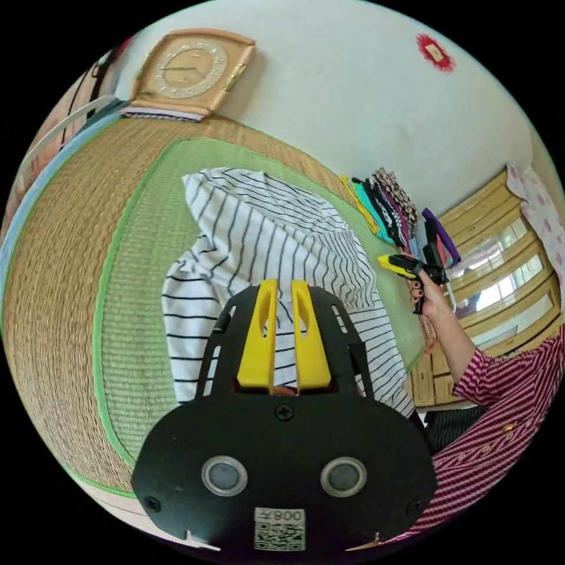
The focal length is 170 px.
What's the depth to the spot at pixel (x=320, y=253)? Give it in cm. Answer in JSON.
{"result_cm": 38.1}
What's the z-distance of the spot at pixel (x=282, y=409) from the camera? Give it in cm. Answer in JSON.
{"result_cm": 4.9}
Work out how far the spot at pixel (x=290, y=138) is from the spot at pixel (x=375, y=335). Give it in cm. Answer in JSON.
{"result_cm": 87.1}
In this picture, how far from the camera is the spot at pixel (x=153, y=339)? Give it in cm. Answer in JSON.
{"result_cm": 14.7}
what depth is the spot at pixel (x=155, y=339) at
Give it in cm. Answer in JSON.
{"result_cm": 14.9}
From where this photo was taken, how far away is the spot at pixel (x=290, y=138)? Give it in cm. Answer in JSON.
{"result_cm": 58.5}
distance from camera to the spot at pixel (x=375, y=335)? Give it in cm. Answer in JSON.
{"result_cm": 38.9}
